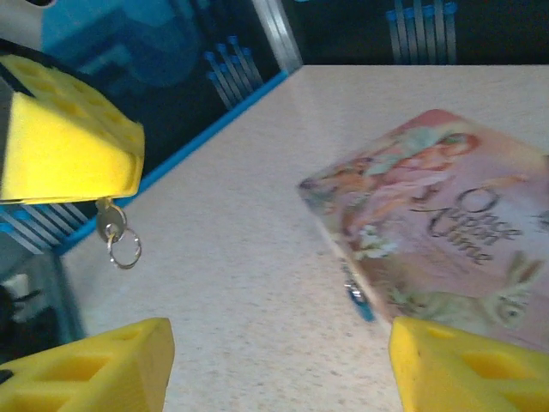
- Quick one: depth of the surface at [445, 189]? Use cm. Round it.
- Around 28 cm.
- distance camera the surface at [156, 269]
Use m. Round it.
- Around 0.50 m.
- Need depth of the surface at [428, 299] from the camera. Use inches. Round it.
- Around 9 in.
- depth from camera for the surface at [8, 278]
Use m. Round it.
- Around 0.68 m.
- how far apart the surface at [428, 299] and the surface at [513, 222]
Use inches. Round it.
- Around 3 in.
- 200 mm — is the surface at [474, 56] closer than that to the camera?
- Nope.
